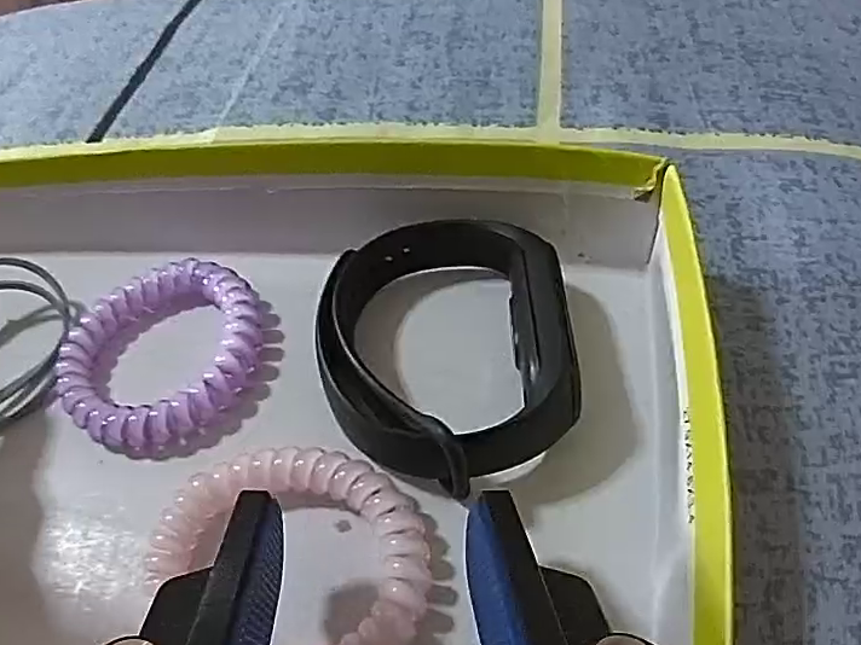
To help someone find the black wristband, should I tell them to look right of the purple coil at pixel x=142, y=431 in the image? yes
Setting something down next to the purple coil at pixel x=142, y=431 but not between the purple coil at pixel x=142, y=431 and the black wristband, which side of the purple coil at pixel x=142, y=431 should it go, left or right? left
